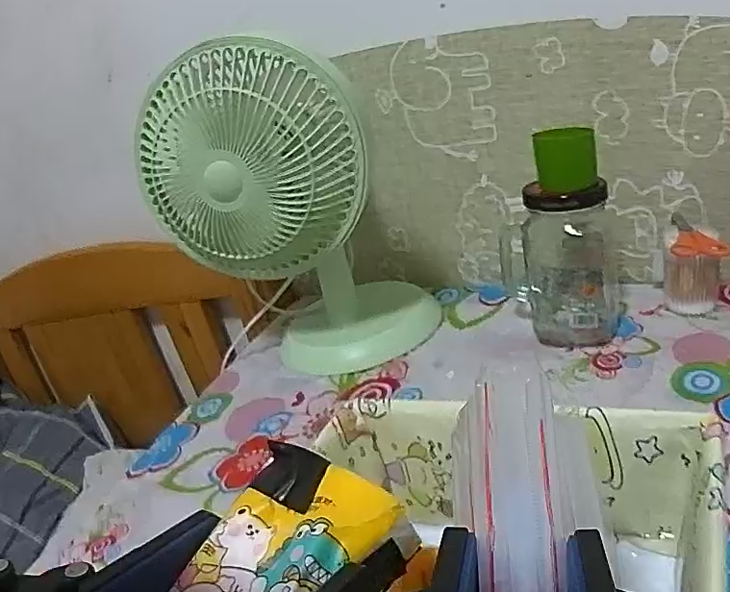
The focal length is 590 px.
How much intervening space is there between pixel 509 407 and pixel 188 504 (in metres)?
0.379

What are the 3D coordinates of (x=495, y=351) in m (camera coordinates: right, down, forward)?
(0.119, 0.050, 0.529)

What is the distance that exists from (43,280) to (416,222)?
72.0 cm

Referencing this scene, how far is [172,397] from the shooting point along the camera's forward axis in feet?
3.206

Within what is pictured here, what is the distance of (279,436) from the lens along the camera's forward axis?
0.495 m

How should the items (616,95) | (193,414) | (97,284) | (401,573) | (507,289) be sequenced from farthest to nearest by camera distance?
1. (97,284)
2. (507,289)
3. (193,414)
4. (616,95)
5. (401,573)

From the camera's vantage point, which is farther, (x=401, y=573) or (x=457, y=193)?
(x=457, y=193)

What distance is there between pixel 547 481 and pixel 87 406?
3.602 feet

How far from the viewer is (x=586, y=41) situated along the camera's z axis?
0.515 metres

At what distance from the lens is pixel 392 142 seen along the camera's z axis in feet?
2.126

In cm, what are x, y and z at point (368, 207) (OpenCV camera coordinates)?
(0.2, -10.4, 69.6)

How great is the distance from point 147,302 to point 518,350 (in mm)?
597

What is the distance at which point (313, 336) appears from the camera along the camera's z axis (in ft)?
1.983

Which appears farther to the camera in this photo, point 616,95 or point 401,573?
point 616,95

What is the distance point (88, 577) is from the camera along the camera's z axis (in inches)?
4.93

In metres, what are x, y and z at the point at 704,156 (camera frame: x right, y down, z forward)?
(0.322, -0.152, 0.506)

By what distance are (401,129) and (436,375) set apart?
282 mm

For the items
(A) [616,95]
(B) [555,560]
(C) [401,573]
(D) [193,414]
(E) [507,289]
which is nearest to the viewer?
(B) [555,560]

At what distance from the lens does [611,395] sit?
42.1cm

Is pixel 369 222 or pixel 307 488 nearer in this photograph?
pixel 307 488

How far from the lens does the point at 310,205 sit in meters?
0.463

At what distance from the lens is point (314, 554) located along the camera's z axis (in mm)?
137

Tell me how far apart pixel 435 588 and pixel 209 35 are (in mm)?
729
